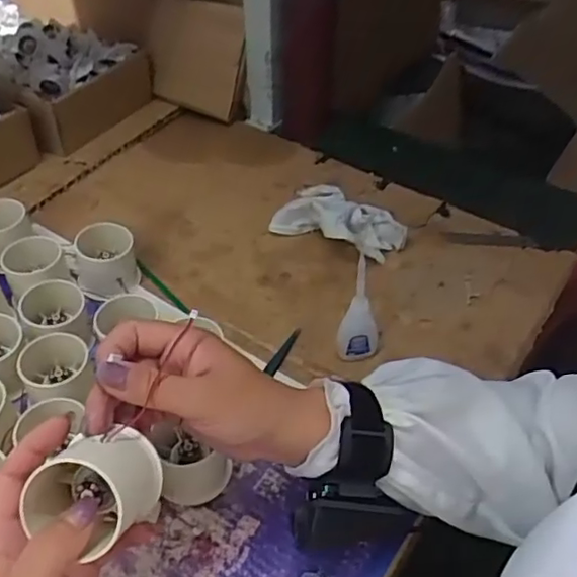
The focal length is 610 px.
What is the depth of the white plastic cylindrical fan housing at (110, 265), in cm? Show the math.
Edge pixels: (106, 221), (106, 298)
Physical size ≈ 7.0 cm
Size in the image = 298 - 221 = 77 px
Depth = focal length * physical size / size in the image = 610 * 7.0 / 77 = 55.5 cm
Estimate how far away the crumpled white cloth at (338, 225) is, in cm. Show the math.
Edge pixels: (279, 208), (405, 244)
Physical size ≈ 13.5 cm
Size in the image = sqrt((405 - 279)^2 + (244 - 208)^2) = 131 px
Depth = focal length * physical size / size in the image = 610 * 13.5 / 131 = 62.9 cm
